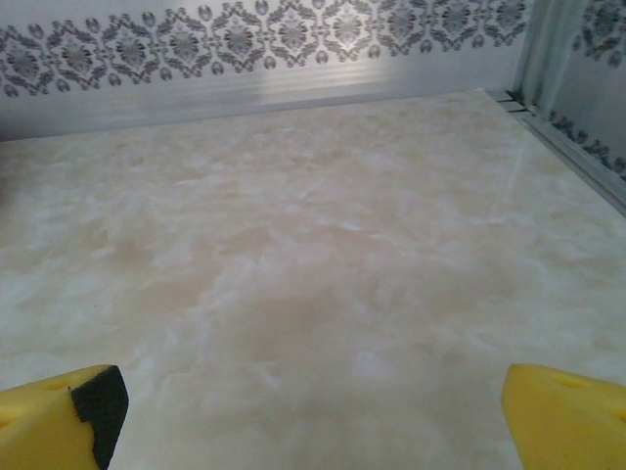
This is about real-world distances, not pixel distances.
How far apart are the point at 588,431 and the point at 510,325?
0.465ft

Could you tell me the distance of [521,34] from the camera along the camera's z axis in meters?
0.463

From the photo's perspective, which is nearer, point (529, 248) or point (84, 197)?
point (529, 248)

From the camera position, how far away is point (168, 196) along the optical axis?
32.1 centimetres

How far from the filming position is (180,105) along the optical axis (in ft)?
1.577

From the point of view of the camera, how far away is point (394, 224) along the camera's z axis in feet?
0.879

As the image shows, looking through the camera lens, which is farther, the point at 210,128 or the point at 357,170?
the point at 210,128

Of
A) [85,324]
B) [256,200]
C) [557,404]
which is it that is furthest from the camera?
[256,200]

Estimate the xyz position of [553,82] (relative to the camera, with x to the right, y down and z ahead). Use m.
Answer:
(0.286, -0.183, 0.454)

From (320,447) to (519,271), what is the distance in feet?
0.498

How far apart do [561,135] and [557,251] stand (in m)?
0.207

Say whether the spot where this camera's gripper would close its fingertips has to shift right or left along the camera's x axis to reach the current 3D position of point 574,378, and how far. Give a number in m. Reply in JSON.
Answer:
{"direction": "right", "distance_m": 0.054}

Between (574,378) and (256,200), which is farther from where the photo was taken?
(256,200)

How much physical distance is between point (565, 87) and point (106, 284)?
0.511 meters

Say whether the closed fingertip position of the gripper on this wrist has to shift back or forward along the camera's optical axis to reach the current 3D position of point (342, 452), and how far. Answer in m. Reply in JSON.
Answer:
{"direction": "forward", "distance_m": 0.063}

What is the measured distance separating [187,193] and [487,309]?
245mm

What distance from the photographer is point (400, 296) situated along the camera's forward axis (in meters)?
0.218

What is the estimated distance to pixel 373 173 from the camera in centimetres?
32.3

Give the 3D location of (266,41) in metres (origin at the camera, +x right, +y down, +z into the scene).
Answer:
(-0.057, -0.227, 0.446)

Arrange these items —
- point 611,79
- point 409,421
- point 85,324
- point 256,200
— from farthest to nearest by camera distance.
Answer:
point 611,79 > point 256,200 > point 85,324 > point 409,421

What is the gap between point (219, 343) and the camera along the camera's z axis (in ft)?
0.669

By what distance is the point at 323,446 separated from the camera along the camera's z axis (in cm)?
16.0

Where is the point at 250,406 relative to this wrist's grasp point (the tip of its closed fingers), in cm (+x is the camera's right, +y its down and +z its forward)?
(-3.1, 4.4, 8.2)

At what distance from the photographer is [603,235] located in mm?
242

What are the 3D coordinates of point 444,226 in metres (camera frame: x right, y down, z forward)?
(0.089, -0.006, 0.262)

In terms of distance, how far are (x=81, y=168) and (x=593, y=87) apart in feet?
1.745

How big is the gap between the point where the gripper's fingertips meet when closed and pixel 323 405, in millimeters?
90
